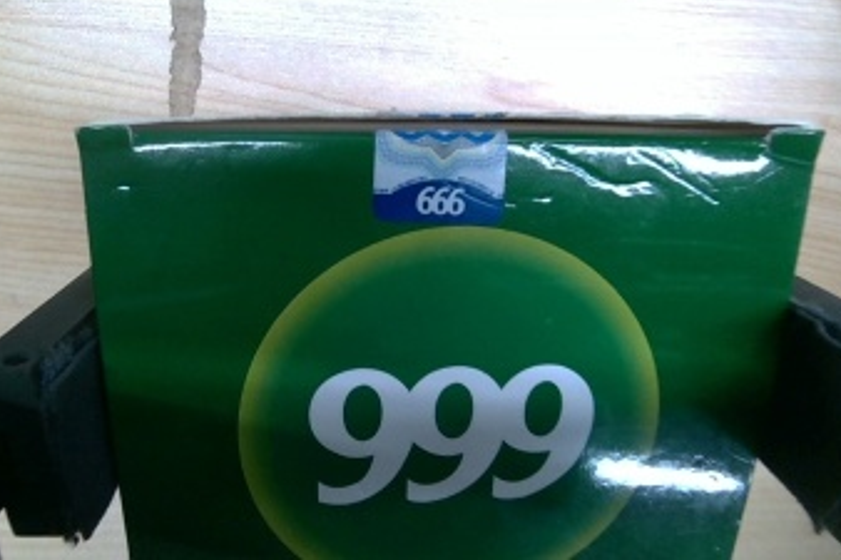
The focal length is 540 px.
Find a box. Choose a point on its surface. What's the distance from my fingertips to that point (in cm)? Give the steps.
Where the fingertips would meet: pixel (414, 297), depth ≈ 11.4 cm
Box: pixel (451, 362), depth ≈ 7.0 cm
Forward = object depth - fingertip depth = 7.0 - 11.4 = -4.4 cm
Right of the fingertips ≈ 0.1 cm
Down from the fingertips ≈ 0.6 cm
Distance = √(forward² + right² + down²) = √((-4.4)² + 0.1² + 0.6²) = 4.4 cm
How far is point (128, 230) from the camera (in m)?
0.065
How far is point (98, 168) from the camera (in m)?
0.063
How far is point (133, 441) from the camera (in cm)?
7.2
